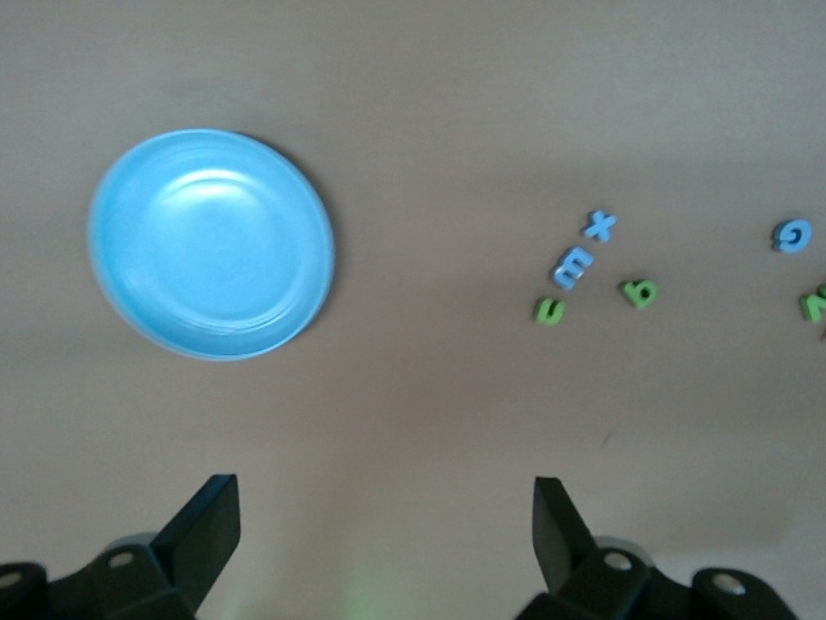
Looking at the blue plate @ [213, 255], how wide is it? Around 202 mm.
